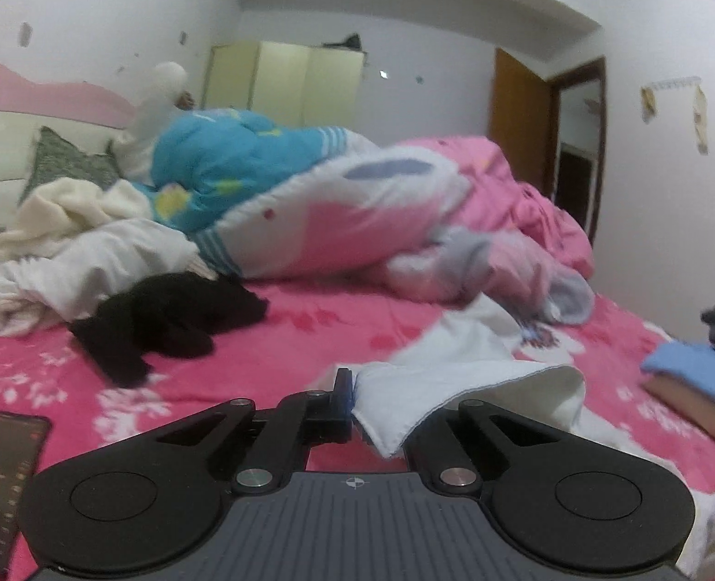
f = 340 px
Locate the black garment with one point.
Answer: 171,316
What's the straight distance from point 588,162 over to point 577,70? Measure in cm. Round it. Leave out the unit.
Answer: 73
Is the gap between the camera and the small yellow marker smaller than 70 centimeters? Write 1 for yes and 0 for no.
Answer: No small yellow marker in this image
